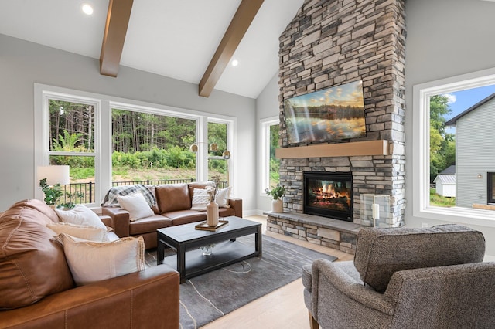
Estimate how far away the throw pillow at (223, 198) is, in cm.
444.9
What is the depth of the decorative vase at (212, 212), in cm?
298.2
